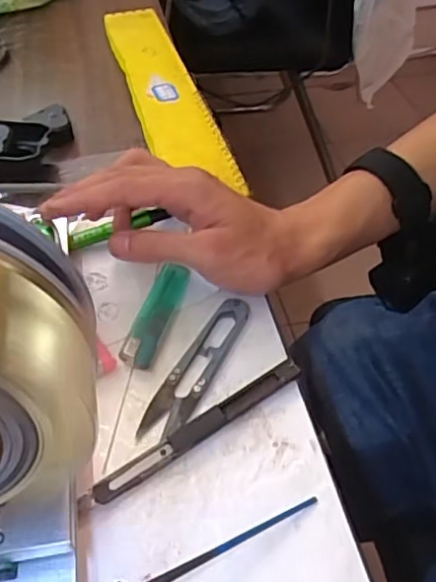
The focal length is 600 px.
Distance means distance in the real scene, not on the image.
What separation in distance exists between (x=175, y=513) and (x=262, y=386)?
83 millimetres

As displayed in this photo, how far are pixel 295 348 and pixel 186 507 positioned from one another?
0.222m

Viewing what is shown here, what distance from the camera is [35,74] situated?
0.585m

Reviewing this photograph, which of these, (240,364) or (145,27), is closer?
(240,364)

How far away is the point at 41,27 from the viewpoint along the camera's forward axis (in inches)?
25.26

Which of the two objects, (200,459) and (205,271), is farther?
(205,271)

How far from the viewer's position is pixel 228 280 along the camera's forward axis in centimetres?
35.1

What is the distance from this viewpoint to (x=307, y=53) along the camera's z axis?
1089 millimetres

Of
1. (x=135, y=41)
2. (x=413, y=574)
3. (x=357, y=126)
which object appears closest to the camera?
(x=413, y=574)

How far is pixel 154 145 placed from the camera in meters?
0.488

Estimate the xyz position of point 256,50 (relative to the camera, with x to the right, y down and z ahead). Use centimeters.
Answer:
(6.9, -43.9, 107.2)

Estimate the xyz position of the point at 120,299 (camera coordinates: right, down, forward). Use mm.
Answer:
(-64, 5, 387)

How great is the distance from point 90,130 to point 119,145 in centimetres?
4.3

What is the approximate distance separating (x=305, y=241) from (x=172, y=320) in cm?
9.6

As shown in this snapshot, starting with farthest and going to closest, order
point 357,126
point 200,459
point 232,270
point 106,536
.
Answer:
point 357,126, point 232,270, point 200,459, point 106,536

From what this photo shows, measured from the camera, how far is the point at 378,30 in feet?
3.601

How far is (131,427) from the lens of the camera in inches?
12.77

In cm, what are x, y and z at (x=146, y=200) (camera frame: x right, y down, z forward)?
(-4.3, -5.4, 34.8)

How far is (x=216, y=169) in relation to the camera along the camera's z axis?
46.8 centimetres

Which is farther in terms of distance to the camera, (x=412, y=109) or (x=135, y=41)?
(x=412, y=109)

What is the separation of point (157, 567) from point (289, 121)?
1.470 m

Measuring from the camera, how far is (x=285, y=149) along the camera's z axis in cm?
164.6

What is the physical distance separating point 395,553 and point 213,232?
29.9 centimetres
